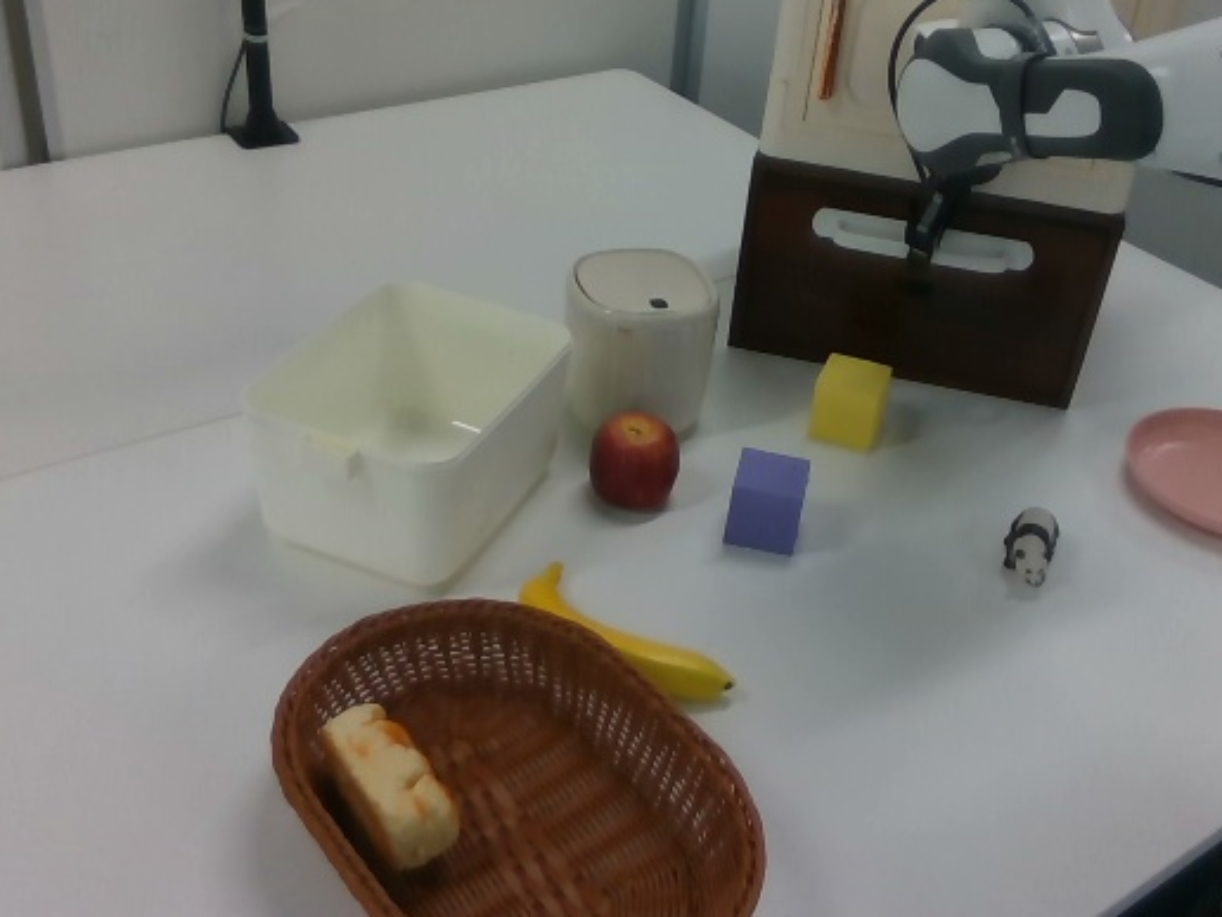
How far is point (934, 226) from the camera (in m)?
1.233
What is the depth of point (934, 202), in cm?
123.4
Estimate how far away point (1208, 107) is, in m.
0.830
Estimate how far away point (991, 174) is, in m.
1.211
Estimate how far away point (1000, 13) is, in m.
1.072
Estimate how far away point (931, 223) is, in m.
1.233
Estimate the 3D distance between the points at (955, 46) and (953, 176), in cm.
22.3
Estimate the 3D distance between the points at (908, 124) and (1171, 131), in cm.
22.7
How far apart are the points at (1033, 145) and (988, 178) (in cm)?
28.2
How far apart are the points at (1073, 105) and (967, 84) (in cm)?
10.4
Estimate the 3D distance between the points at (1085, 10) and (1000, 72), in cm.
12.8
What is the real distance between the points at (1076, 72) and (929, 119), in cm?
14.1
